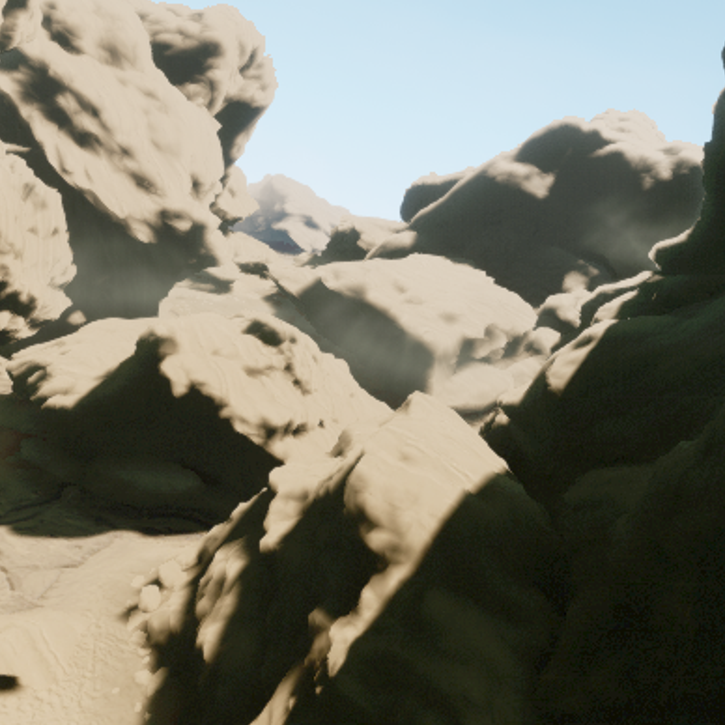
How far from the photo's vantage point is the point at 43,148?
2662 inches

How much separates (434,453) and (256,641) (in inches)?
415

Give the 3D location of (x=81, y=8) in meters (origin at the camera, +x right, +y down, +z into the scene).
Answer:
(-36.08, -45.84, 78.85)

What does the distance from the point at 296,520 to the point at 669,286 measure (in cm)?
2853

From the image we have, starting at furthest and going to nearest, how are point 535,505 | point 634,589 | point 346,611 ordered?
point 535,505 > point 346,611 > point 634,589

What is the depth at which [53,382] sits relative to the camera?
137 feet

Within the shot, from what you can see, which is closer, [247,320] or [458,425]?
[458,425]

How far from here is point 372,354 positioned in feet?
249

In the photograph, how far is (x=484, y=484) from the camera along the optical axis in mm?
26203

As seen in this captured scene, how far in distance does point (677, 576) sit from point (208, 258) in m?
69.4

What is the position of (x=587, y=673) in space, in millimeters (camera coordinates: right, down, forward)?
(7240, 9925, 18862)

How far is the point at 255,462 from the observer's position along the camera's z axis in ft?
134

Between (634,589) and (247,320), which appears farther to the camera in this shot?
(247,320)

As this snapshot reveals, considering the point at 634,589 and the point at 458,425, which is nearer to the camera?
the point at 634,589

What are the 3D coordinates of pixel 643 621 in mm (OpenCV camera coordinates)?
(8938, 8174, 18545)

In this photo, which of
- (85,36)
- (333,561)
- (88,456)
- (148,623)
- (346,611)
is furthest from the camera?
(85,36)

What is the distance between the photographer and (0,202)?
51948mm

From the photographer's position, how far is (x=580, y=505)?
24.5 m

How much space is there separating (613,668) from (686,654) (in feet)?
10.1

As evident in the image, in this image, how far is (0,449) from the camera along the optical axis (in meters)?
41.6

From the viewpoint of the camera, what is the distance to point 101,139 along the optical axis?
235ft

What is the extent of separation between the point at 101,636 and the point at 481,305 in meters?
59.6

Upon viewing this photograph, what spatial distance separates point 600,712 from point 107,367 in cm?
3732
